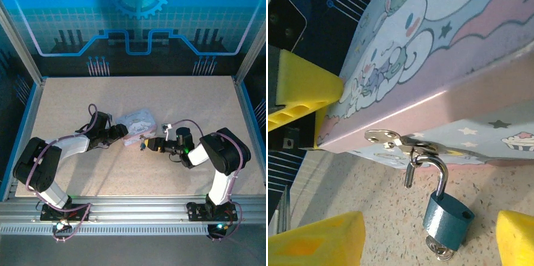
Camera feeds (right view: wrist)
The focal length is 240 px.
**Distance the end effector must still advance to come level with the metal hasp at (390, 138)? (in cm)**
2.4

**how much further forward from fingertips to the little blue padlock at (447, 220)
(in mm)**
18

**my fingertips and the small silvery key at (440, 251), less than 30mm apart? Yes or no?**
No

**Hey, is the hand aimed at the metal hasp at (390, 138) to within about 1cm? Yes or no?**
No

